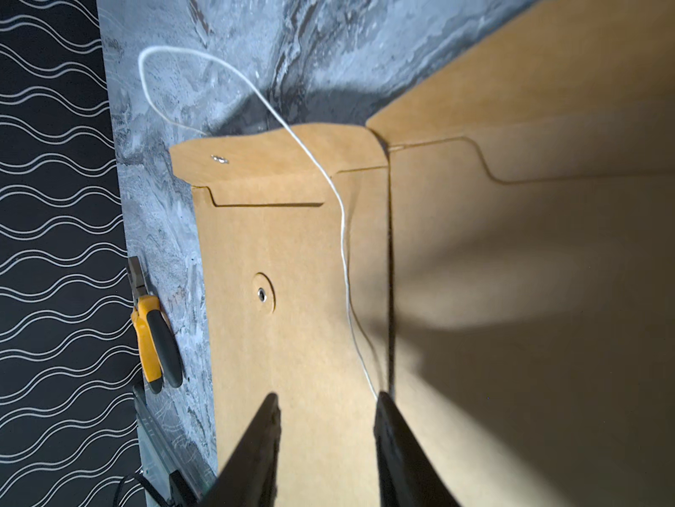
Between point x=611, y=348 and the round button at x=263, y=293, the greater distance from the camera belongs to the round button at x=263, y=293.
Of point x=452, y=124 and point x=258, y=140, the one sitting further away is point x=258, y=140.
Comparing point x=133, y=156 and point x=405, y=286, the more distant object is point x=133, y=156.
From the camera's viewpoint, the farther of point x=246, y=471 and point x=270, y=97 is point x=270, y=97.
A straight line from point x=270, y=97 to the round button at x=263, y=293 would be 0.10 m long.
